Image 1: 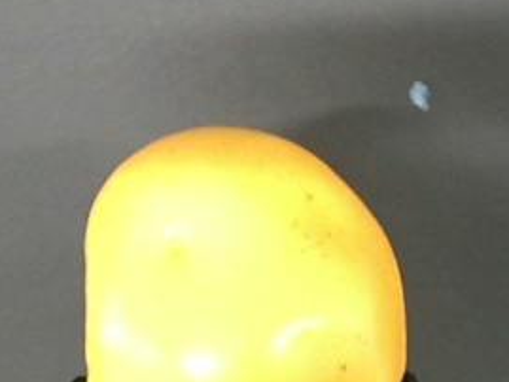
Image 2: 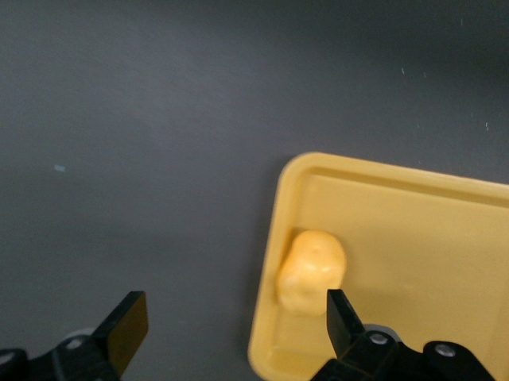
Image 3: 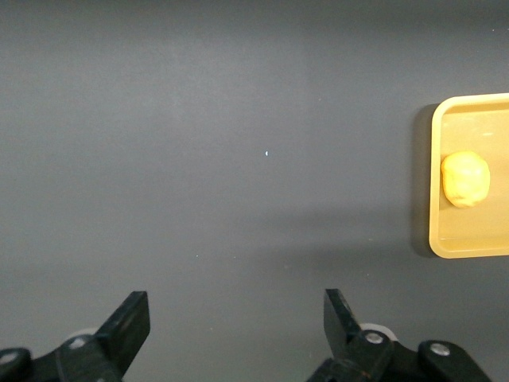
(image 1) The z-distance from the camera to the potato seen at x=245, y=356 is 0.121 m.
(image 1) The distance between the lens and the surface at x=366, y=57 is 0.192 m.
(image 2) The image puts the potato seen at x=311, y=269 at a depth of 0.311 m.
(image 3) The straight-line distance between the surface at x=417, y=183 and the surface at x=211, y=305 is 0.426 m.
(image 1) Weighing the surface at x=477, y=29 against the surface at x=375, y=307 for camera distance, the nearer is the surface at x=375, y=307.
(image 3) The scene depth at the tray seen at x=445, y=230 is 0.534 m.
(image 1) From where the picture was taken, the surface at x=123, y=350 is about 0.125 m away.
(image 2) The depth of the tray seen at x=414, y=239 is 0.342 m.
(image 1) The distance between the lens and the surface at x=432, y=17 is 0.187 m.
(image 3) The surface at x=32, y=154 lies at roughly 0.525 m from the camera.
